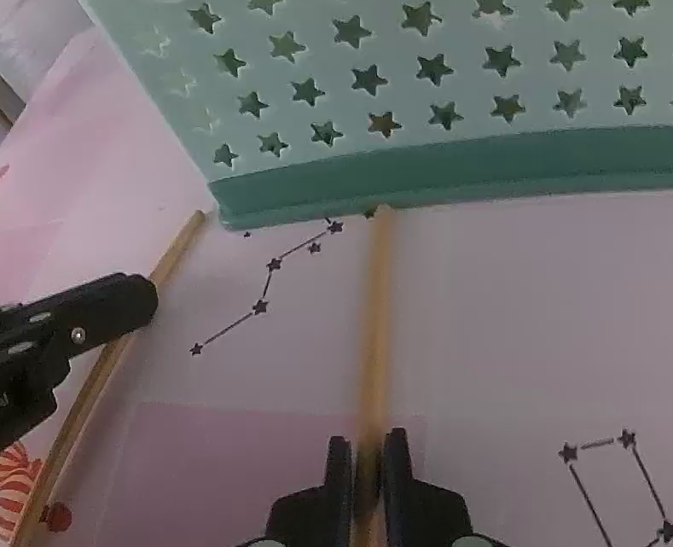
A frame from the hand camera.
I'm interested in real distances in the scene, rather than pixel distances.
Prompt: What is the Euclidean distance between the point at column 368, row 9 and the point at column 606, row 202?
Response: ~9.3cm.

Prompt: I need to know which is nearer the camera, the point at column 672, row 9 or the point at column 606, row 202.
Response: The point at column 672, row 9.

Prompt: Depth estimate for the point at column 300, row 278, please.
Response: ~17.2cm.

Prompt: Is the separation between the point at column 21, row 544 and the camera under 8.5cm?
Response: Nope.

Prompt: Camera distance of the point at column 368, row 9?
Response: ~12.2cm.

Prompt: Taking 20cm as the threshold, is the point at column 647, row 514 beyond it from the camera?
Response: Nope.

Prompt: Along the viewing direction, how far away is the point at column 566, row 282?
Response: ~13.8cm.

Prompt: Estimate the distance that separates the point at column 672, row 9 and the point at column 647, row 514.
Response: ~12.4cm.

